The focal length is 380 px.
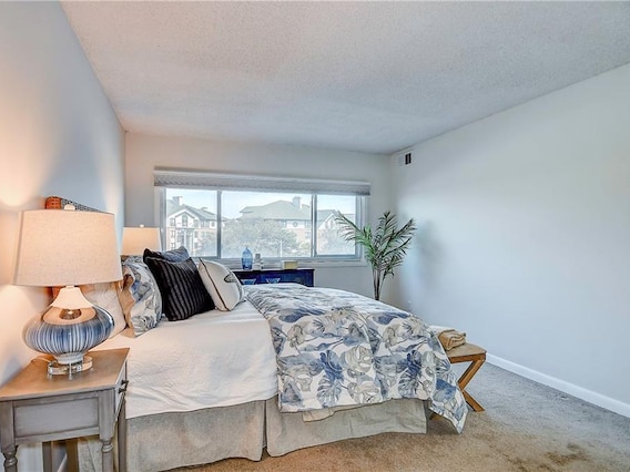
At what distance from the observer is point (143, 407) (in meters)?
1.81

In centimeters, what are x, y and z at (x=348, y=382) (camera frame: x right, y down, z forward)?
(18, 80, 206)

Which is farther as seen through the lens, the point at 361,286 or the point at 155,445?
the point at 361,286

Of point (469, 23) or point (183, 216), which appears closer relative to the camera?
point (469, 23)

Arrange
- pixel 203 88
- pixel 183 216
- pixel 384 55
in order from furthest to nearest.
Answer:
pixel 183 216 > pixel 203 88 > pixel 384 55

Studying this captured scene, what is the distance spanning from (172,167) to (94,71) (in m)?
1.84

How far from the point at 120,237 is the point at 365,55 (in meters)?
3.01

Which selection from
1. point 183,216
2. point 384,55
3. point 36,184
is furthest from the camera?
point 183,216

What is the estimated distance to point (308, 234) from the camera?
5234mm

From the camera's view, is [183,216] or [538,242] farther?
[183,216]

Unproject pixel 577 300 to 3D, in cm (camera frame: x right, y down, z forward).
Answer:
(205, 51, 297)

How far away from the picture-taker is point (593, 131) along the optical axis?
287 centimetres

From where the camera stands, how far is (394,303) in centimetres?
540

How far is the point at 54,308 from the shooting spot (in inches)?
54.4

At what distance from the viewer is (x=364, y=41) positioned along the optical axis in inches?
91.0

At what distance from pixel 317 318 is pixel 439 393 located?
83cm

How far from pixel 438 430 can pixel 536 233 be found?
6.36 ft

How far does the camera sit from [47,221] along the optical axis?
1231 millimetres

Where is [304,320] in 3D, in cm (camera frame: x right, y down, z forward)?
(-6, 48, 215)

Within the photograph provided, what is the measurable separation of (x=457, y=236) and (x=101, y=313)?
367 centimetres

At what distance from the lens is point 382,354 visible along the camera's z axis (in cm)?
220

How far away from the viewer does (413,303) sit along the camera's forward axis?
496 centimetres

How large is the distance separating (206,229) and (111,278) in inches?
136
